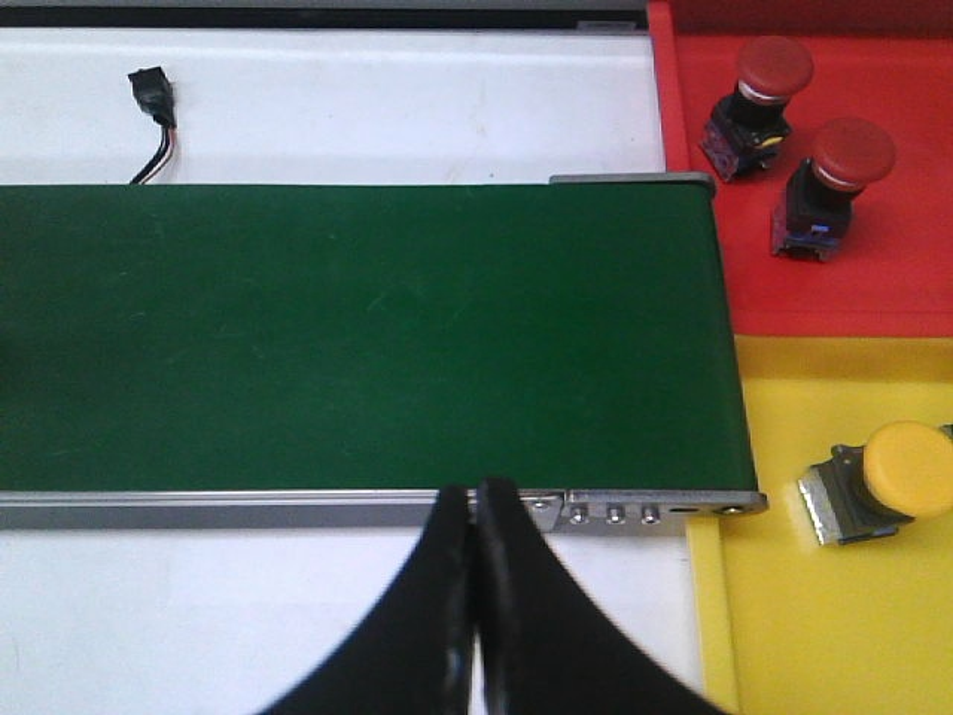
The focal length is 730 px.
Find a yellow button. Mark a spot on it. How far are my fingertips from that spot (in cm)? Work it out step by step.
Where the fingertips would meet: at (490, 541), depth ≈ 11.7 cm
Yellow button: at (886, 477), depth ≈ 28.4 cm
Forward = object depth - fingertip depth = 28.4 - 11.7 = 16.7 cm
Right of the fingertips ≈ 15.6 cm
Down from the fingertips ≈ 2.1 cm
Distance = √(forward² + right² + down²) = √(16.7² + 15.6² + 2.1²) = 22.9 cm
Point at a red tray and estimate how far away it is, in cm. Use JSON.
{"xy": [879, 253], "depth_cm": 41.1}
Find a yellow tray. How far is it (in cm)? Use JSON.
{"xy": [834, 626], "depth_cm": 33.0}
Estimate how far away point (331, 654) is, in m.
0.071
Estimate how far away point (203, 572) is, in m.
0.350
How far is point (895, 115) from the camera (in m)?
0.455
